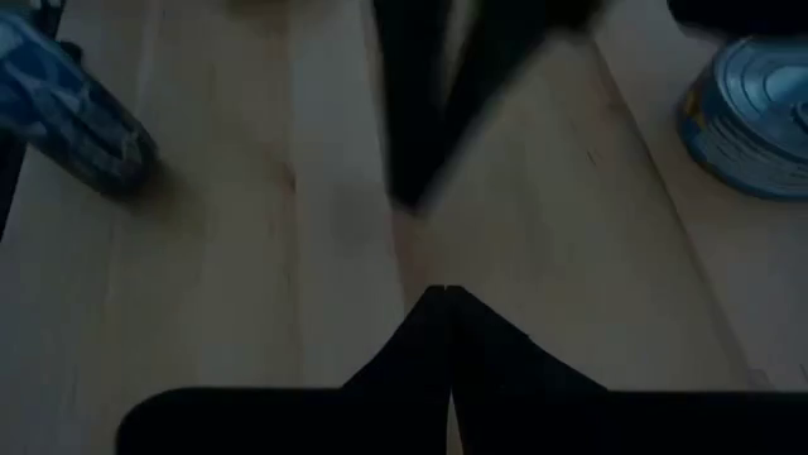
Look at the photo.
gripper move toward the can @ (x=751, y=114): Right 14.8 cm / up 4.0 cm / forward 9.7 cm
